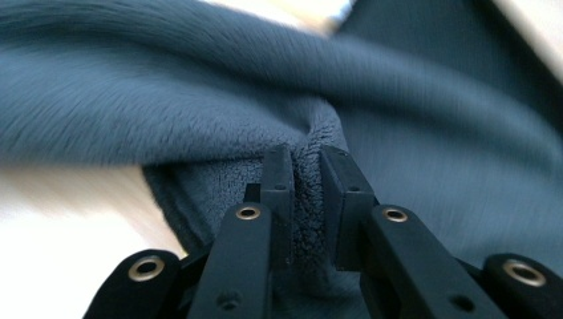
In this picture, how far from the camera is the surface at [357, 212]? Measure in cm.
7.6
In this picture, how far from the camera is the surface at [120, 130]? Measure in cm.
9.7
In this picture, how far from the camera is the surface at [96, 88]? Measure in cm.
9.9
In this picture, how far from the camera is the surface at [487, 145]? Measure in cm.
16.9
